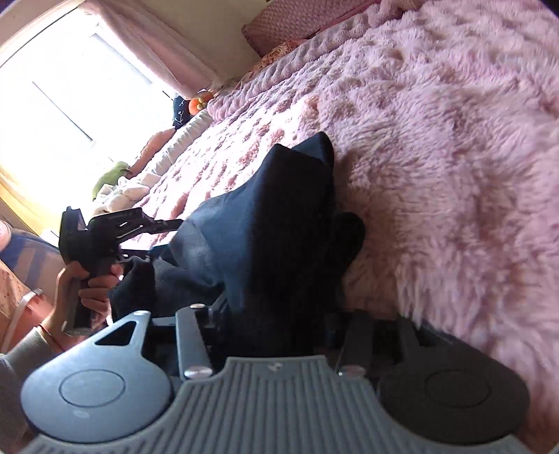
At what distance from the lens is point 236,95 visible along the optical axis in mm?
1163

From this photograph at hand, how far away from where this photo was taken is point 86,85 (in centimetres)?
144.9

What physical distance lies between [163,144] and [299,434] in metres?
2.006

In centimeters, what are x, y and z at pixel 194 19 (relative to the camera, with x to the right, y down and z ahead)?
(-65.5, -174.8, 149.2)

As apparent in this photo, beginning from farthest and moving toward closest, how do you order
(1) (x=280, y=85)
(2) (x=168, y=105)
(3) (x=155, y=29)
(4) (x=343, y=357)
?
(2) (x=168, y=105)
(3) (x=155, y=29)
(1) (x=280, y=85)
(4) (x=343, y=357)

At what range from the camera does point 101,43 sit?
1300 mm

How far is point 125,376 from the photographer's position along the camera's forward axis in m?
0.049

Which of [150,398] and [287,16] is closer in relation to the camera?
[150,398]

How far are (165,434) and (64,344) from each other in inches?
13.56

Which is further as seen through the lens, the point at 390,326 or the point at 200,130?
the point at 200,130

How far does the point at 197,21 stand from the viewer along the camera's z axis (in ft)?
4.967

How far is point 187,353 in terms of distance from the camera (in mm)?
63

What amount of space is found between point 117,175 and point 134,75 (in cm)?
103.0

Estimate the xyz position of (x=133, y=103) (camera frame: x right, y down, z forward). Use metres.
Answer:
(-1.299, -1.213, 1.921)

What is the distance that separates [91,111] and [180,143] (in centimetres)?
110.9

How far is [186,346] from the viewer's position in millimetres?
66

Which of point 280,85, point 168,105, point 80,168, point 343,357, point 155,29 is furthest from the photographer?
point 168,105

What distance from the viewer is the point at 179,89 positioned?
61.92 inches

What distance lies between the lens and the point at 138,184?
1.272 m

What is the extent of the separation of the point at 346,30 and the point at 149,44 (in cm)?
154.5

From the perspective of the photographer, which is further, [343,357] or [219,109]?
[219,109]

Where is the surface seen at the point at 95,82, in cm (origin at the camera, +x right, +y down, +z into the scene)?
(-147.9, -126.1, 149.1)

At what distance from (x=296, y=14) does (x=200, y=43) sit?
76.3cm
